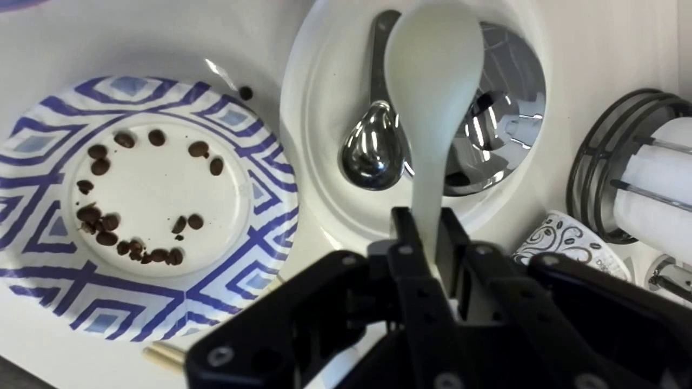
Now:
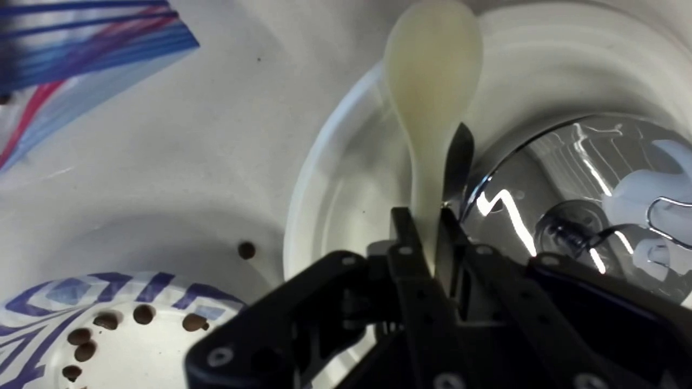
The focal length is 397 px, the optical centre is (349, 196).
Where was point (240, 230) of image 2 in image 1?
[241, 75]
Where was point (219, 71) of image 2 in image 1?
out of view
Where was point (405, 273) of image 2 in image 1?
on the gripper
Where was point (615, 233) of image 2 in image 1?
[488, 109]
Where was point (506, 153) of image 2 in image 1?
hidden
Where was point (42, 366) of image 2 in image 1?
[63, 173]
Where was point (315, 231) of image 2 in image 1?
[306, 76]
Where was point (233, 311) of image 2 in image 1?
[253, 118]
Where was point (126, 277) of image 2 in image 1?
[175, 80]
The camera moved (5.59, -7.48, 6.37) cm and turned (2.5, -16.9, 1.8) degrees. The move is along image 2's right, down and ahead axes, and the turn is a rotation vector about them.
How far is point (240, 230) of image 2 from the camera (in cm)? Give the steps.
Match in image 1: (241, 75)
Lens distortion: small
Corrected for the turn = (241, 75) rotated by (-2.5, 16.9, -1.8) degrees = (358, 99)
Shift in y = 99 - 230 = -131 px
Pixels from centre = 99 - 196 = -97 px
Depth = (focal length · move down - pixels from centre · move ahead) / shift = (397 · (-7.48) - (-97) · 6.37) / (-131) = (-2969.56 - (-617.89)) / (-131) = -2351.67 / (-131) = 18.0 cm
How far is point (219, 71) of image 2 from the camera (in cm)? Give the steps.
Match in image 1: out of view, so can't triangulate
Estimated depth ≈ 16.0 cm
